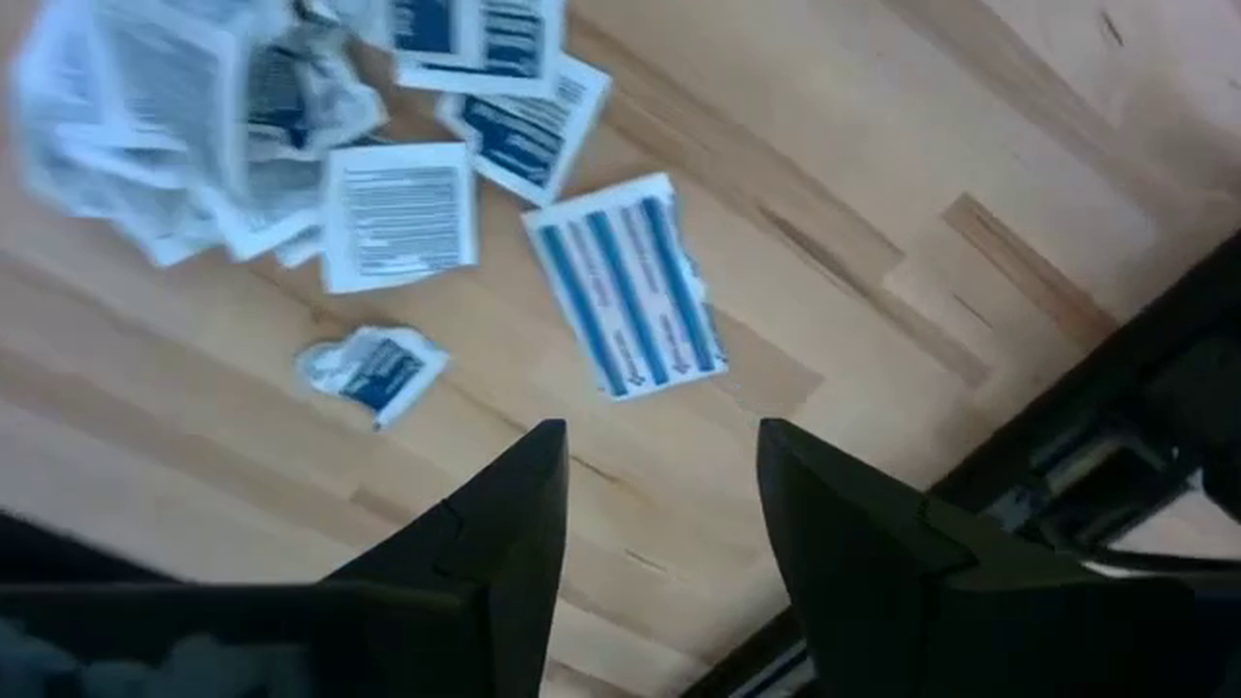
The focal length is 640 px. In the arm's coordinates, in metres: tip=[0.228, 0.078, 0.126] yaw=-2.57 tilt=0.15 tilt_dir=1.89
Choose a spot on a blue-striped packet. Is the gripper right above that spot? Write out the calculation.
Blue-striped packet: at (625, 285)
Spot straight below the gripper: (662, 216)
Gap right in the image ≈ -0.014 m
Gap up in the image ≈ -0.028 m
Image right, in the arm's axes = (cos(yaw), sin(yaw)) = (cos(-2.57), sin(-2.57)) = (-0.841, -0.541)
Image up, in the arm's axes = (-sin(yaw), cos(yaw)) = (0.541, -0.841)
Move = gap right * image right + gap up * image up = -0.014 * (-0.841, -0.541) + (-0.028) * (0.541, -0.841) = (-0.003, 0.031) m
New position = tip + move = (0.228, 0.078) + (-0.003, 0.031) = (0.225, 0.109) m
Distance to move = sqrt((-0.003)^2 + 0.031^2) = 0.031 m
Lined up (within 0.02 m)? 0.031 >= 0.02, so no
